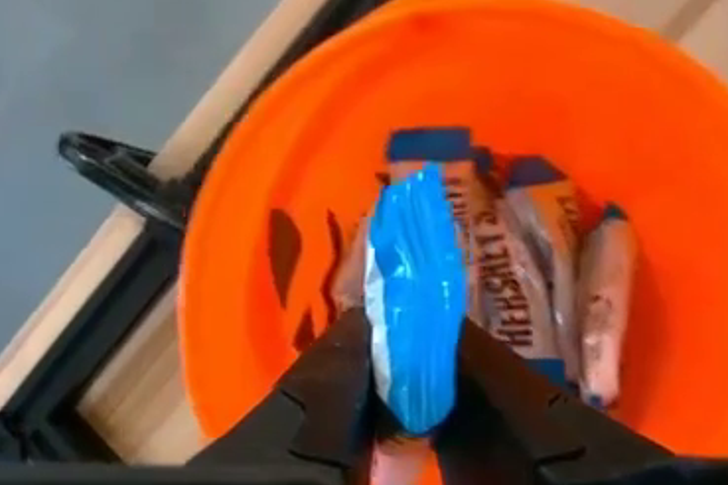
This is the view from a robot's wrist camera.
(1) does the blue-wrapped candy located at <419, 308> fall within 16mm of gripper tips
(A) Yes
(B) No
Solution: B
